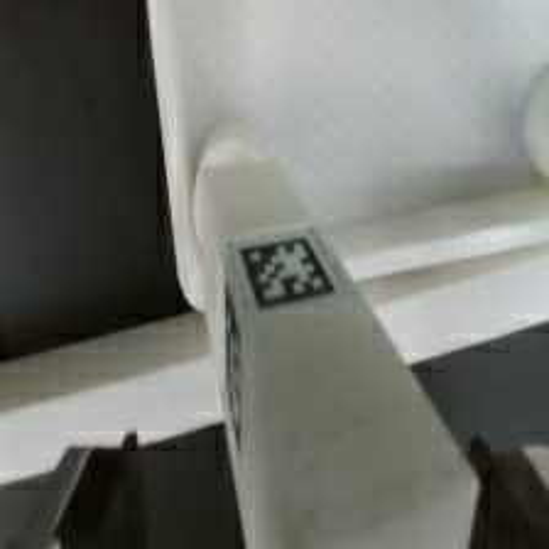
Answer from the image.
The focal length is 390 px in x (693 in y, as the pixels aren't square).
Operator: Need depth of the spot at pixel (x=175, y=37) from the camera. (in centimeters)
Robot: Approximately 16.3 cm
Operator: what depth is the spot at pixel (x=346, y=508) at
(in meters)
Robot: Approximately 0.061 m
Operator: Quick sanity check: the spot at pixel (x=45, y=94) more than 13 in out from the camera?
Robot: No
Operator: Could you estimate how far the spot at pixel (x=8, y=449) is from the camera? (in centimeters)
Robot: Approximately 17.6 cm
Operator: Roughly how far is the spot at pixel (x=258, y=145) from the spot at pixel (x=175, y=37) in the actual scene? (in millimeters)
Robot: Approximately 44 mm
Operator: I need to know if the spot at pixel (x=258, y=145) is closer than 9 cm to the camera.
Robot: No
